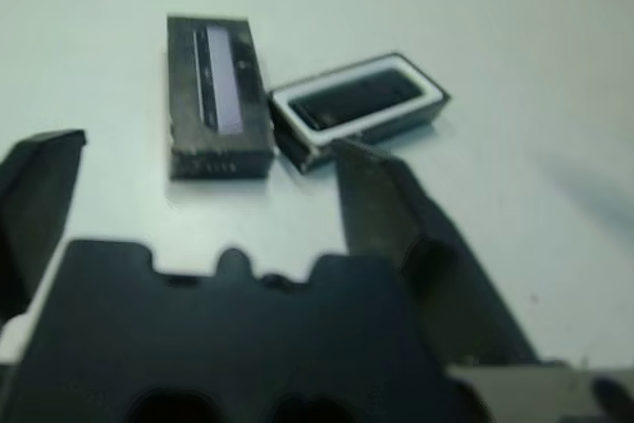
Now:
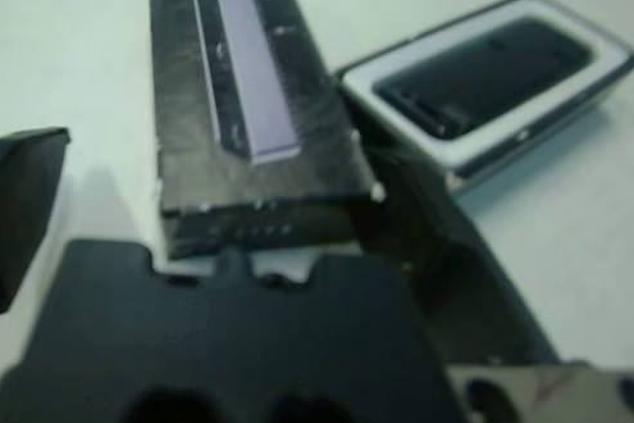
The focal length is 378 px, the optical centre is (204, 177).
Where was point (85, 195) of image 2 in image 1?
[132, 156]
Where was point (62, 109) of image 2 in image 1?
[119, 113]
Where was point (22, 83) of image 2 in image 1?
[97, 98]
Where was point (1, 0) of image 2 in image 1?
[81, 47]
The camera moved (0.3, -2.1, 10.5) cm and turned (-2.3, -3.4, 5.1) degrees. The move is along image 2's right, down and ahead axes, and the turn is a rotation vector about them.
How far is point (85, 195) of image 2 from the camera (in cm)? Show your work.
In image 1: (132, 156)
Lens distortion: small
With the camera's turn undone = (132, 156) rotated by (2.3, 3.4, -5.1) degrees = (153, 146)
Disparity in x = 153 - 85 = 68 px
Pixels from centre = 153 - 204 = -51 px
Depth = (focal length * move right - pixels from centre * move ahead) / disparity = (378 * 0.3 - (-51) * 10.5) / 68 = (113.4 - (-535.5)) / 68 = 648.9 / 68 = 9.5 cm
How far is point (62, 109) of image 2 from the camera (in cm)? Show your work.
In image 1: (119, 113)
Lens distortion: small
With the camera's turn undone = (119, 113) rotated by (2.3, 3.4, -5.1) degrees = (136, 105)
Disparity in x = 136 - 62 = 74 px
Pixels from centre = 136 - 204 = -68 px
Depth = (focal length * move right - pixels from centre * move ahead) / disparity = (378 * 0.3 - (-68) * 10.5) / 74 = (113.4 - (-714)) / 74 = 827.4 / 74 = 11.2 cm
